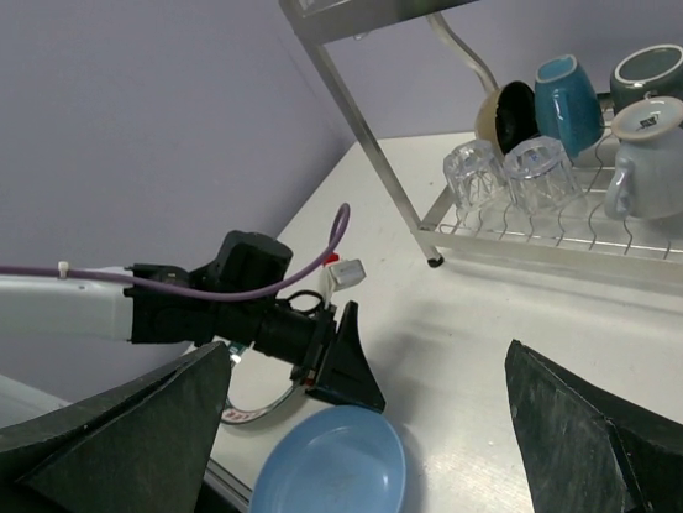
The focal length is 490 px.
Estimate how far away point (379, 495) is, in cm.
51.5
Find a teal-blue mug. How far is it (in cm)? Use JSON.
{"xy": [568, 114], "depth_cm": 59.2}
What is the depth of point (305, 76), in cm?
102.6
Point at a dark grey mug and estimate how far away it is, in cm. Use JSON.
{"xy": [653, 71], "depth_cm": 53.5}
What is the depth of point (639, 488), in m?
0.071
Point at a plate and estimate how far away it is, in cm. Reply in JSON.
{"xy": [330, 487], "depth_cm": 55.0}
